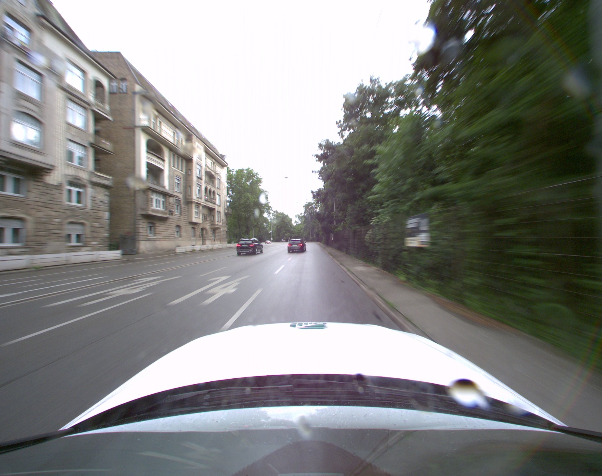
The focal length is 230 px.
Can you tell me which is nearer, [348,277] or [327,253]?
[348,277]

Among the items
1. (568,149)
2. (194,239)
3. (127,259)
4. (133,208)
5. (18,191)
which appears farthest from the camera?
(194,239)

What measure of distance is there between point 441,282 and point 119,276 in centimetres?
1233

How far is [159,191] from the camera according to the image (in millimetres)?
27511

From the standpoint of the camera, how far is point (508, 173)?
3.96 m

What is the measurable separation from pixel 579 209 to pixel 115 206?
34.4 metres

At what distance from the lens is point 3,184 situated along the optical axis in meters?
14.9

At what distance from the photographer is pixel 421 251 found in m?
8.74

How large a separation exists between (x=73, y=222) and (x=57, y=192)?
8.25ft

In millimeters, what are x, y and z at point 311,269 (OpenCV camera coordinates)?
(305, 1561, 11015)

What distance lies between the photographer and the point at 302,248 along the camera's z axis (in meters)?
23.7

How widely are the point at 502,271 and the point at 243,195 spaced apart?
64684 mm

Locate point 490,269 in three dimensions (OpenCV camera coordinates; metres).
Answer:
(4.01, 0.71, 4.87)

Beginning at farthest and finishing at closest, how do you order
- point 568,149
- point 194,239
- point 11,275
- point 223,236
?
point 223,236
point 194,239
point 11,275
point 568,149

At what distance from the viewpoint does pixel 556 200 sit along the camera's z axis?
3.08 m

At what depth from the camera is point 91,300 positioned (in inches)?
234

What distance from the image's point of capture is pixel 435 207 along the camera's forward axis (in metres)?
5.00

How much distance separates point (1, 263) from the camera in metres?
12.4

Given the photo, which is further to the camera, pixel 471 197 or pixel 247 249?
pixel 247 249

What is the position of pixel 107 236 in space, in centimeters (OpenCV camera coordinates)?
(-1906, 2, 2171)

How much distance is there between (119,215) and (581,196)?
34.0m

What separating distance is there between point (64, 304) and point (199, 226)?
119ft
